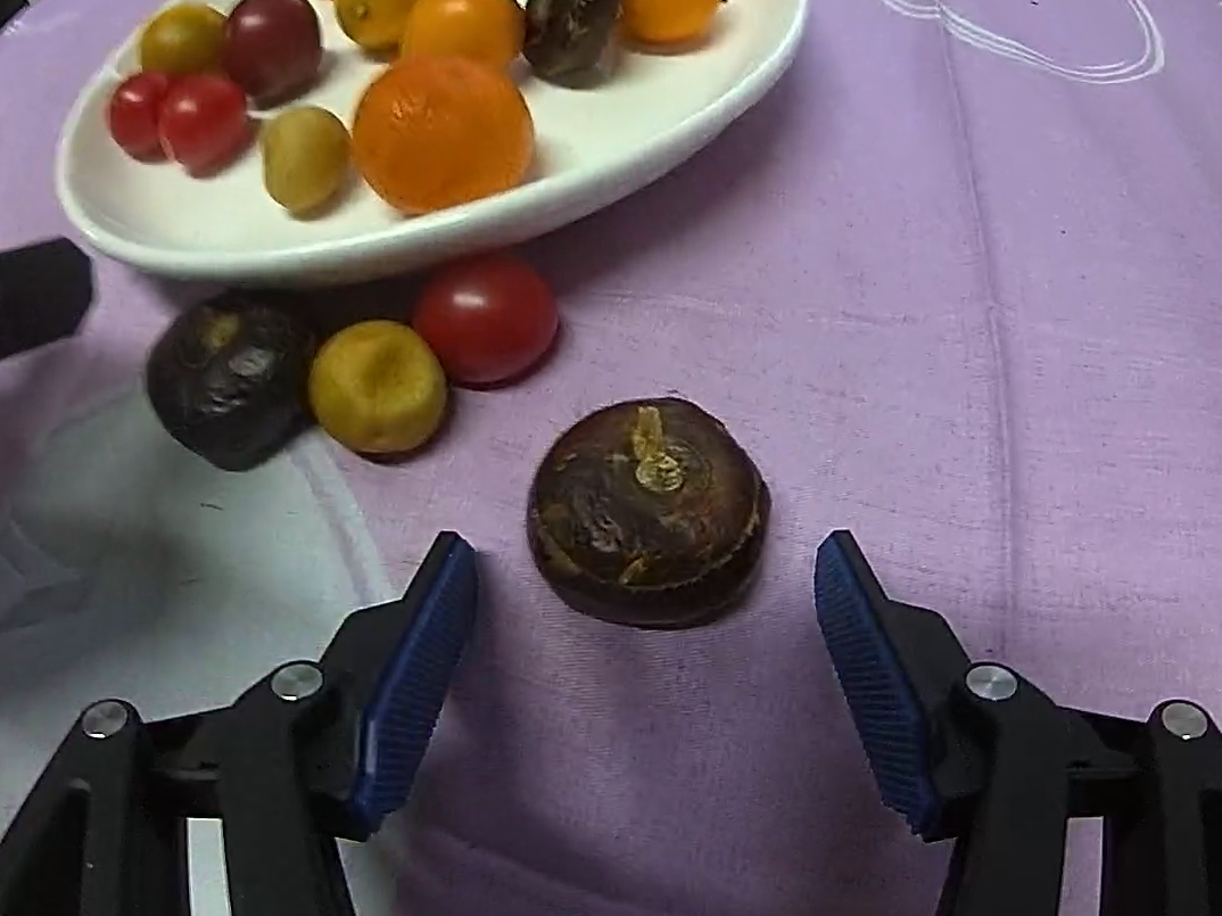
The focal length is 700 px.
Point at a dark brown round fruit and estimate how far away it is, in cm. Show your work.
Location: (646, 513)
Edge pixels: (532, 489), (763, 532)
Apparent span = sqrt((763 - 532)**2 + (532 - 489)**2) = 235 px
Real span ~ 4.0 cm
Distance from the camera = focal length * real span / apparent span = 700 * 4.0 / 235 = 11.9 cm
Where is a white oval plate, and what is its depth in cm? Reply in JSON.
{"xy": [230, 220], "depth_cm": 17.3}
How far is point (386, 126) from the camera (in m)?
0.143
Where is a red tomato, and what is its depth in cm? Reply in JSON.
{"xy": [204, 128], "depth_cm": 17.3}
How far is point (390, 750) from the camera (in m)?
0.072
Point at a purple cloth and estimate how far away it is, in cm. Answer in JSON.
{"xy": [1051, 293], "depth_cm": 15.7}
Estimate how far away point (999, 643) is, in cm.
11.4
